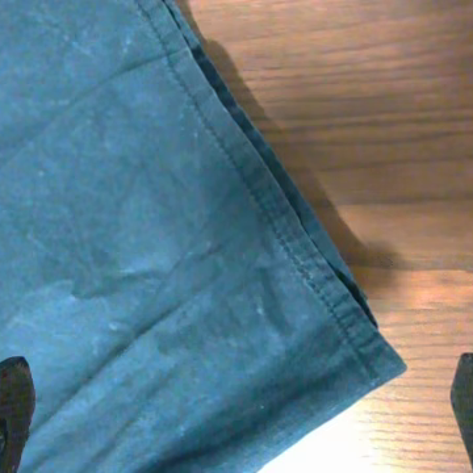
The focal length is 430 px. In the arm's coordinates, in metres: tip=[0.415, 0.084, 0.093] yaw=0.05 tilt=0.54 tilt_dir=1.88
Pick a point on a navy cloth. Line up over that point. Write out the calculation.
Navy cloth: at (72, 227)
Going straight down, the gripper lands at: (273, 332)
Gap right in the image ≈ -0.101 m
Gap up in the image ≈ 0.049 m
Image right, in the arm's axes = (cos(yaw), sin(yaw)) = (cos(0.05), sin(0.05)) = (0.999, 0.050)
Image up, in the arm's axes = (-sin(yaw), cos(yaw)) = (-0.050, 0.999)
Move = gap right · image right + gap up · image up = -0.101 · (0.999, 0.050) + 0.049 · (-0.050, 0.999) = (-0.103, 0.044) m
New position = tip + move = (0.415, 0.084) + (-0.103, 0.044) = (0.312, 0.128) m
Length of the move = √((-0.103)² + 0.044²) = 0.112 m
Lined up already (within 0.02 m)? 0.112 ≥ 0.02, so no
